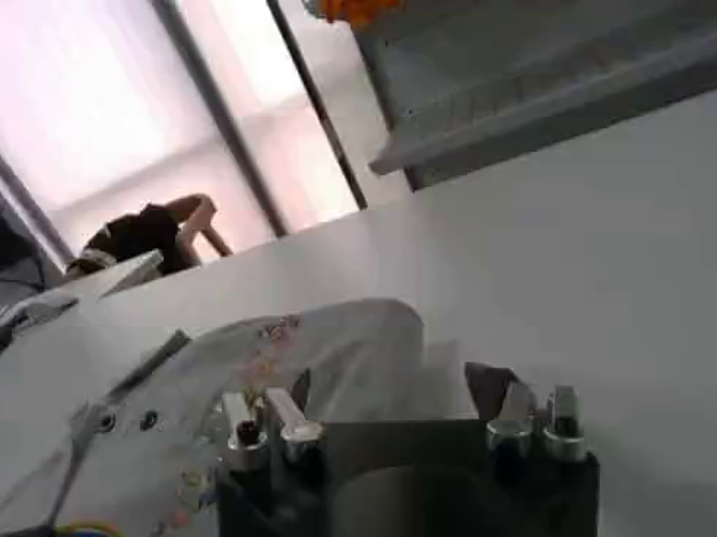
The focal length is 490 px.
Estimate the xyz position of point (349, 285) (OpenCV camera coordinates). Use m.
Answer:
(-0.007, 0.015, 0.439)

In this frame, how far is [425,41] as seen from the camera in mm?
1317

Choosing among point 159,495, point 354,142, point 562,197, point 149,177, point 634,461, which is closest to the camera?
point 634,461

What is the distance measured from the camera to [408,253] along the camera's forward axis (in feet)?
1.461

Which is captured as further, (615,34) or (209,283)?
(615,34)

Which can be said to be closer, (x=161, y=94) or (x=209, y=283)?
(x=209, y=283)

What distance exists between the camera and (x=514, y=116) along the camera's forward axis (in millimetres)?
989

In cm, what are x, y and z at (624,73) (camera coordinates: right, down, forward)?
(50.8, -37.1, 90.1)

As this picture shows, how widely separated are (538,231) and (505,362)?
151mm

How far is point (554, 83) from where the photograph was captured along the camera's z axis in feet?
3.394

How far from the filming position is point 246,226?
2.105m

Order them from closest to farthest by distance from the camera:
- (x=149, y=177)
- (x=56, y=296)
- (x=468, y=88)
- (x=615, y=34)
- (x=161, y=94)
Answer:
(x=56, y=296) → (x=615, y=34) → (x=468, y=88) → (x=161, y=94) → (x=149, y=177)

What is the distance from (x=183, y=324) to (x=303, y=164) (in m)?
1.381

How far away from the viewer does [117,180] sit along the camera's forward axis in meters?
2.175

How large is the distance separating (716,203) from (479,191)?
231mm

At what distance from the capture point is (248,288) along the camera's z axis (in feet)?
1.813

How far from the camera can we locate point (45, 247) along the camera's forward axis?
2.455 meters

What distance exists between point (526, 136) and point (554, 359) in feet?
3.992

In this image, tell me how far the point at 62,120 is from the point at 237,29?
3.141ft

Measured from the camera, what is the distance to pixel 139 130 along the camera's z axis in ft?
6.626

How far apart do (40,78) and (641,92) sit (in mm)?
2202

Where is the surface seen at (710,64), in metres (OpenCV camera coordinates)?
(0.846, -0.489, 1.123)
